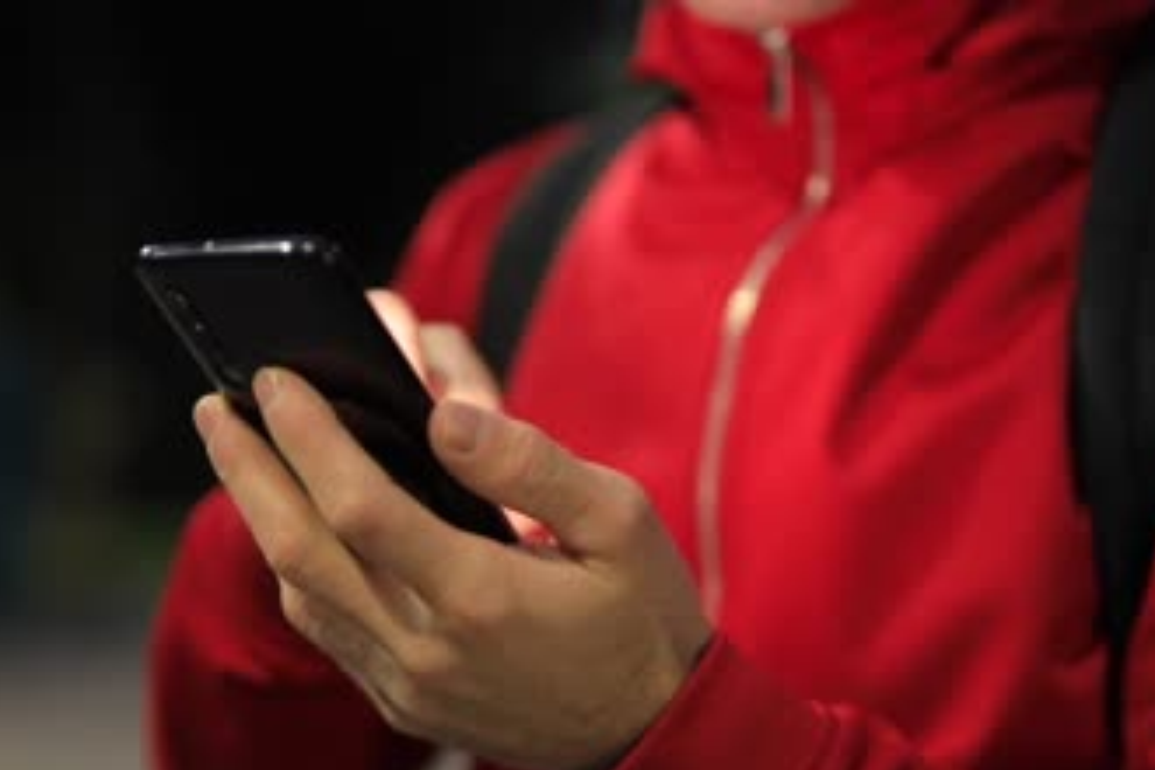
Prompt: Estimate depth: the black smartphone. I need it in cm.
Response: approximately 99.5 cm

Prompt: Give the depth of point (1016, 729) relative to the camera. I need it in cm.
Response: approximately 112.7 cm

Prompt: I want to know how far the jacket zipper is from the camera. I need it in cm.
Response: approximately 120.2 cm

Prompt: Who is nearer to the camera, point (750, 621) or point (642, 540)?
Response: point (642, 540)

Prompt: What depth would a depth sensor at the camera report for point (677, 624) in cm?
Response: approximately 100.9 cm

